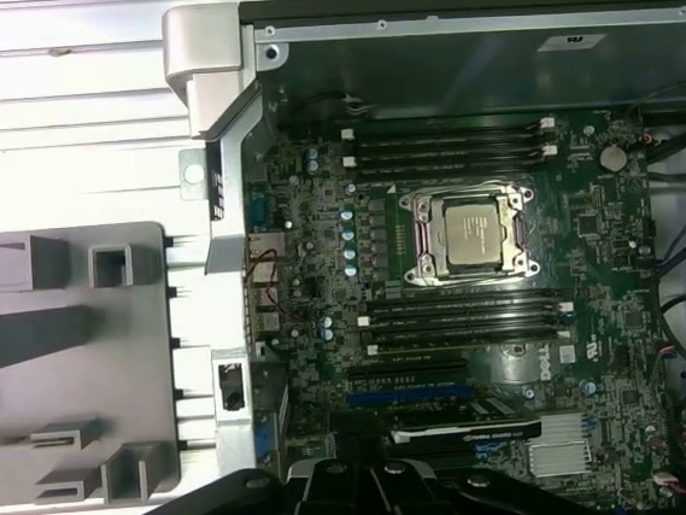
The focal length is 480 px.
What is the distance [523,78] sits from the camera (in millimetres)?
298

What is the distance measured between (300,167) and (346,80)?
0.317ft

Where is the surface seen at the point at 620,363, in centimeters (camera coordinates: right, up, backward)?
(21.0, -8.0, -36.6)

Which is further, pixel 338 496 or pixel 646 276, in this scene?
pixel 646 276

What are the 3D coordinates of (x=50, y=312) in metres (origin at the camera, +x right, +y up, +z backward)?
(-0.197, -0.037, -0.311)

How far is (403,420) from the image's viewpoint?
302 millimetres

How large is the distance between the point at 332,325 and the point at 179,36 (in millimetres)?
218

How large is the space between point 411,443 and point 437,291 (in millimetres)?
115

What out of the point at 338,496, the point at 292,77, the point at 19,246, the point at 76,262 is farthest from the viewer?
the point at 76,262

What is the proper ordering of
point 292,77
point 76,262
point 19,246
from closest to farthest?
point 292,77 → point 19,246 → point 76,262

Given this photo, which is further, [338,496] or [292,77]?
[292,77]

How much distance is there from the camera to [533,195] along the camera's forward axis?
36.7cm

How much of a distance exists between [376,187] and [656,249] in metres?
0.223

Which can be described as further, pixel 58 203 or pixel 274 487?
pixel 58 203

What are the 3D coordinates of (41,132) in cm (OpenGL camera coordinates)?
(-23.9, 10.0, -36.7)

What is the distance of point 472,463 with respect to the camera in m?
0.358

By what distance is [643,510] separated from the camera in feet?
1.192

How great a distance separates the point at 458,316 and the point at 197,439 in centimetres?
22.2

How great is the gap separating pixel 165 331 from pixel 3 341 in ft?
0.393

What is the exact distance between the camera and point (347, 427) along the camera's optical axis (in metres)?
0.153

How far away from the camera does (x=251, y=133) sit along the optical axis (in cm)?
22.7

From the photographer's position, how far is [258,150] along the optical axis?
0.912 ft

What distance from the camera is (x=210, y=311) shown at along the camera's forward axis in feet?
0.665
